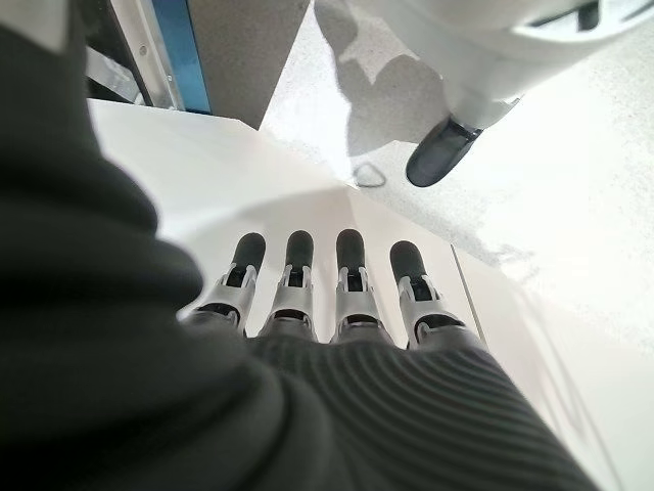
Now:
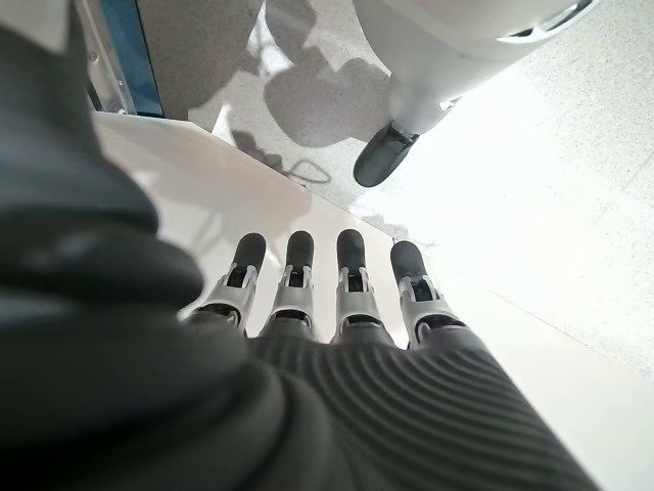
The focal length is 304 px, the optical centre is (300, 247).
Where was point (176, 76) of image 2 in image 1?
[225, 75]
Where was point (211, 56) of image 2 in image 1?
[259, 53]
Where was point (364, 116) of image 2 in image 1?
[420, 108]
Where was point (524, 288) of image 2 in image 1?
[609, 308]
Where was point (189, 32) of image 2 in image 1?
[239, 30]
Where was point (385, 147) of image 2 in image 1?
[444, 143]
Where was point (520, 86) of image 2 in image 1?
[609, 71]
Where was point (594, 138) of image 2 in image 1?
out of view
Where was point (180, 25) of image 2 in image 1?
[230, 23]
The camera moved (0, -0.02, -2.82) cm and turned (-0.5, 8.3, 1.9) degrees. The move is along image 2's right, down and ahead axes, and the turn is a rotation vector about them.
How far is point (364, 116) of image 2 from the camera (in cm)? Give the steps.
In image 1: (420, 108)
Lens distortion: small
Without the rotation = (420, 108) rotated by (0.5, -8.3, -1.9) degrees = (367, 108)
Parallax in y = 108 - 116 = -8 px, too small to triangulate
Estimated depth ≈ 52.5 cm
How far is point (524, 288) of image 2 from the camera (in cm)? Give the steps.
In image 1: (609, 308)
Lens distortion: small
Without the rotation = (609, 308) rotated by (0.5, -8.3, -1.9) degrees = (532, 290)
Parallax in x = 532 - 524 = 8 px, too small to triangulate
Estimated depth ≈ 56.7 cm
